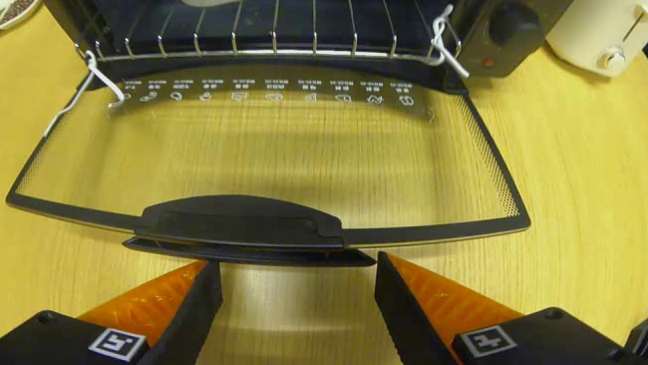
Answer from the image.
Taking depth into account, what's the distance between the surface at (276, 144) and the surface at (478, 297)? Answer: 14.2 cm
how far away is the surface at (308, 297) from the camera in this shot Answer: 16.6 cm
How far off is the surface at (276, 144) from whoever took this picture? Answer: 18.6 cm
